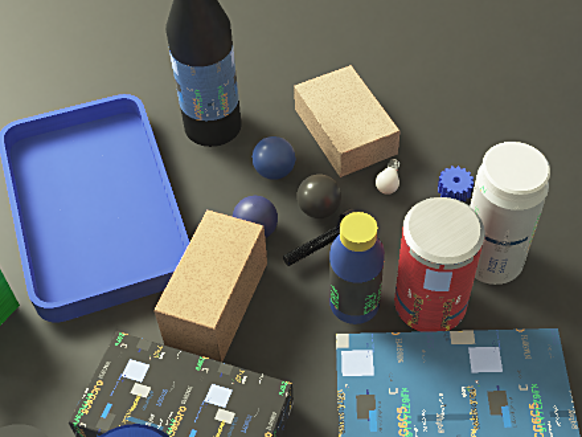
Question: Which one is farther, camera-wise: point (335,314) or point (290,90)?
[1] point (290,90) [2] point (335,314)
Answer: [1]

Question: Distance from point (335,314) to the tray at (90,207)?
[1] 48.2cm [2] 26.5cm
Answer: [2]

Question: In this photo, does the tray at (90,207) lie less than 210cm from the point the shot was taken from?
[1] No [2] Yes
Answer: [2]

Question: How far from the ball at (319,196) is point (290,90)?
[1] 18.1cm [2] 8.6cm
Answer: [1]

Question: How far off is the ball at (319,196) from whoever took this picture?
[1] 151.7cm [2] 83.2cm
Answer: [2]

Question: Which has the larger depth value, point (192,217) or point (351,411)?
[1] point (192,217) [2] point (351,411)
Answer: [1]

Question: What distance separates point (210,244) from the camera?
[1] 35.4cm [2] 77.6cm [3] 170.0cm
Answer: [2]

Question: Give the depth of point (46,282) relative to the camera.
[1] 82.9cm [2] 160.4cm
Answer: [1]

